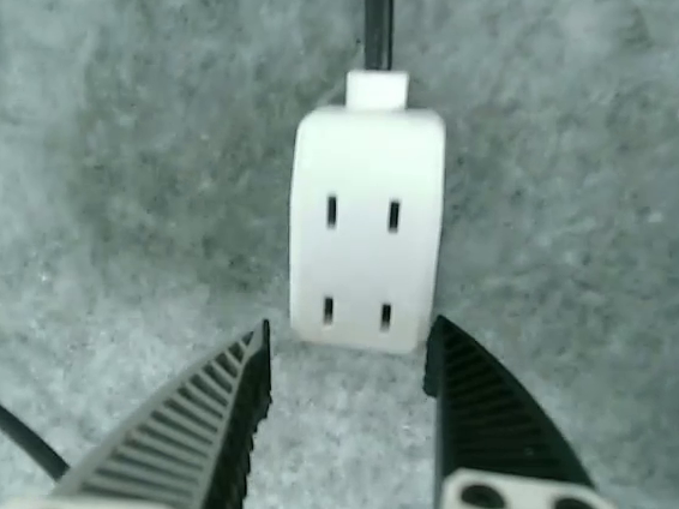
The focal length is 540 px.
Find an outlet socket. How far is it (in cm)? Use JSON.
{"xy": [367, 227], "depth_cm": 11.3}
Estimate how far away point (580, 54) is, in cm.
11.1
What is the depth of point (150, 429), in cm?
9.1
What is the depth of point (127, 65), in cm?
12.7
